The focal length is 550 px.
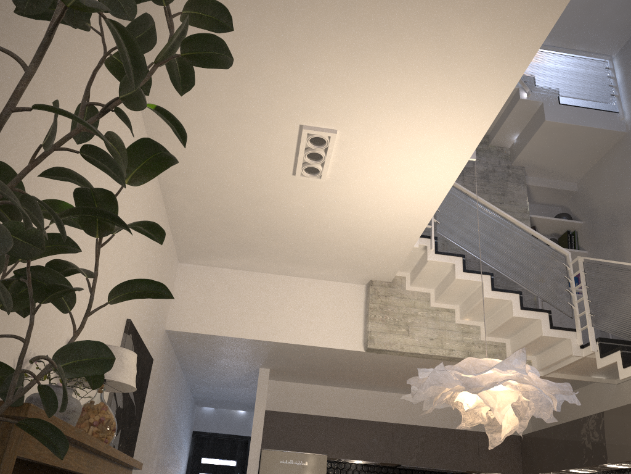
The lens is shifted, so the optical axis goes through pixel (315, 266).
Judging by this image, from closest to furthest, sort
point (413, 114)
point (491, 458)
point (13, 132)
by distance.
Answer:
point (13, 132)
point (413, 114)
point (491, 458)

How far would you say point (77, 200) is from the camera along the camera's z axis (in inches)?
62.5

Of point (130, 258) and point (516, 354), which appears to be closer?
point (516, 354)

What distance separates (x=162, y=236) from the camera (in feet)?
6.25

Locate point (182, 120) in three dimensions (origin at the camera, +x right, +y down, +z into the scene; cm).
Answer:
(-99, -109, 405)

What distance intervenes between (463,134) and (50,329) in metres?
2.98

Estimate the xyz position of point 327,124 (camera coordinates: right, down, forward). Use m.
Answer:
(0.09, -1.03, 3.97)

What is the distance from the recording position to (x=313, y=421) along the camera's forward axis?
7314mm

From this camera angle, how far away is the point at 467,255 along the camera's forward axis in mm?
6683

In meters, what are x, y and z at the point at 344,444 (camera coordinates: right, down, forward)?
(0.39, 2.35, 7.24)

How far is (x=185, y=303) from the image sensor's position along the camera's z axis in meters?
6.18

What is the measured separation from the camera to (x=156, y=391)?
598cm

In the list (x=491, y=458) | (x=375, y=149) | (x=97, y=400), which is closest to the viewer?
(x=97, y=400)

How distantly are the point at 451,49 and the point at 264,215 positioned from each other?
2493 millimetres

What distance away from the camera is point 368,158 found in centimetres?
430

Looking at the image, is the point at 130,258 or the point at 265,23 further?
the point at 130,258

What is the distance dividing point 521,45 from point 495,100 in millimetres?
467

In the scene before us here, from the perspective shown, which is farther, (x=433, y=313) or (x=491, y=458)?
(x=491, y=458)

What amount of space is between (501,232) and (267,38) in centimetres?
354

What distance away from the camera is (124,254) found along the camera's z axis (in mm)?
4026

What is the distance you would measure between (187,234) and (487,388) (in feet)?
11.9

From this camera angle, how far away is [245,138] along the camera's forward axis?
4188mm

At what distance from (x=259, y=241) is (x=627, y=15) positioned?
16.9 ft
